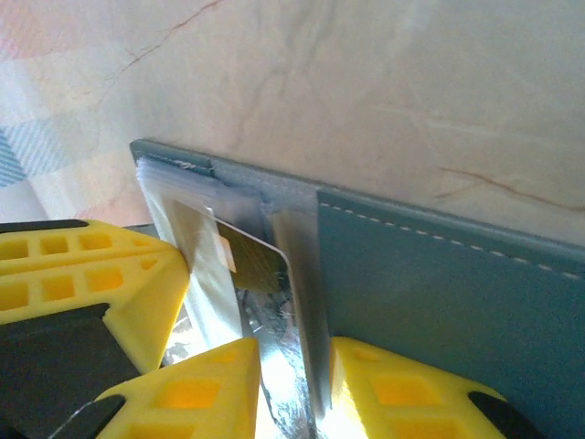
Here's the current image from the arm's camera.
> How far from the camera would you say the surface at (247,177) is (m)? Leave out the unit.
0.094
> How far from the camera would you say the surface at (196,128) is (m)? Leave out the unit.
0.106
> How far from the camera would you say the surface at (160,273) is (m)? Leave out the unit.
0.118
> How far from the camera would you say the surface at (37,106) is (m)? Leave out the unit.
0.257
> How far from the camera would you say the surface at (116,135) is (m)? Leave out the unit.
0.162
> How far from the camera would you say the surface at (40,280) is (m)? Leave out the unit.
0.103
